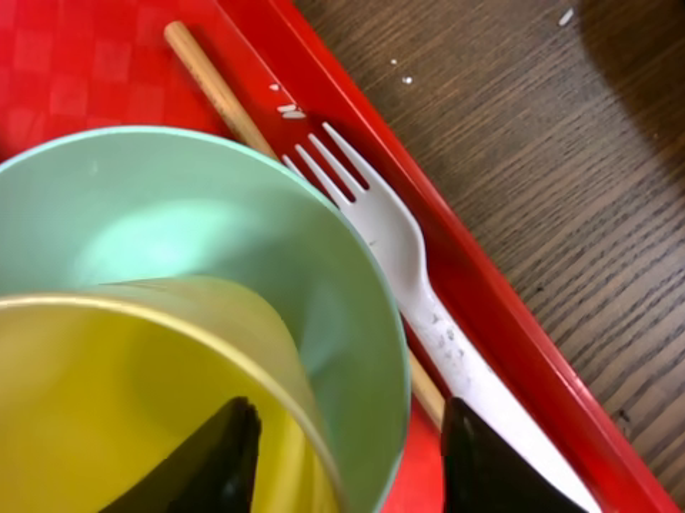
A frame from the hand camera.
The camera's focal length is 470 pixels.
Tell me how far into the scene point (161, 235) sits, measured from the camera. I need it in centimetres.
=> 14.0 centimetres
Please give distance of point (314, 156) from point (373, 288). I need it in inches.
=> 2.2 inches
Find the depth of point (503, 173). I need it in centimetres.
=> 15.5 centimetres
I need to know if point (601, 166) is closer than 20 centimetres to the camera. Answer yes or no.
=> yes
